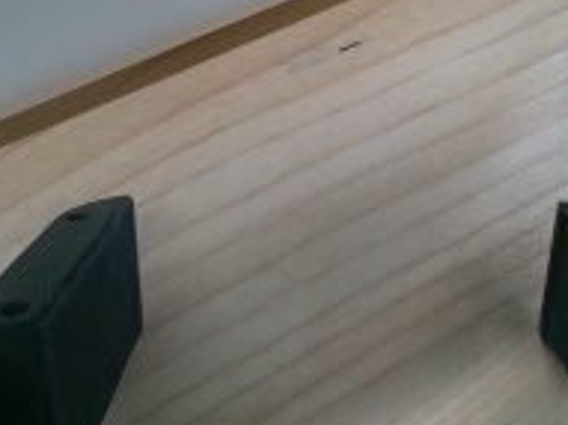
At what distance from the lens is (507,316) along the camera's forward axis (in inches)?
4.23

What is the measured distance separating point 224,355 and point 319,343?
0.051 feet

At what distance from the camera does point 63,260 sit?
7.5 centimetres

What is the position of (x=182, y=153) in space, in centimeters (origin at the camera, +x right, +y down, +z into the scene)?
(-1.9, -1.1, 12.2)

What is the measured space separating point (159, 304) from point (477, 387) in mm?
53

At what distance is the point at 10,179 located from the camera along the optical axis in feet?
0.39

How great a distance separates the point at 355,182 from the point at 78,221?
53 millimetres

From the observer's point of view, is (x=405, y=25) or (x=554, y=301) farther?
(x=405, y=25)

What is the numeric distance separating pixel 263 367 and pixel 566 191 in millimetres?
64

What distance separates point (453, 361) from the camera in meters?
0.10

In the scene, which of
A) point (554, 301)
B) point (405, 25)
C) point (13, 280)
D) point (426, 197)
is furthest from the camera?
point (405, 25)

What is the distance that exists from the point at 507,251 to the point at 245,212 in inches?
1.83

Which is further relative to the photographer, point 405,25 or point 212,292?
point 405,25

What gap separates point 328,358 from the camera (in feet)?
0.34

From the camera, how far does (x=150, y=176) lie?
0.12 metres

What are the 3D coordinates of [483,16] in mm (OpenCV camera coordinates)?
(43, -43, 140)

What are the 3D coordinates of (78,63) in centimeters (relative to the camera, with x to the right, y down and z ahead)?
(-3.6, -2.6, 11.3)

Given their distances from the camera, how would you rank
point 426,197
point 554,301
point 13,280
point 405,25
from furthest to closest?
point 405,25, point 426,197, point 554,301, point 13,280

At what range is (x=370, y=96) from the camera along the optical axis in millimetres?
129

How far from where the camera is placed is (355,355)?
10.4cm

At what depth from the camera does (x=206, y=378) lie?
0.10 m

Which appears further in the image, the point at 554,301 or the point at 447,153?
the point at 447,153
